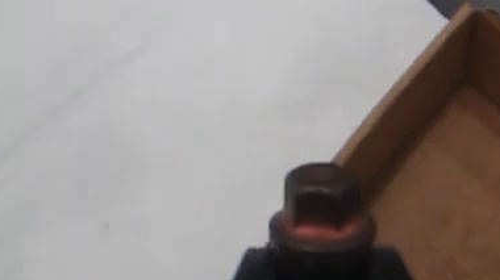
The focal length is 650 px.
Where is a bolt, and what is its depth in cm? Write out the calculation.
Position in the image: (320, 199)
Edges: (284, 193), (361, 193)
Span in the image = 361 - 284 = 77 px
Actual span ≈ 1.3 cm
Depth = focal length * actual span / span in the image = 650 * 1.3 / 77 = 11.0 cm
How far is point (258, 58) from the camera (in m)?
0.329
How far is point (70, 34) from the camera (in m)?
0.332
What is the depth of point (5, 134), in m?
0.294
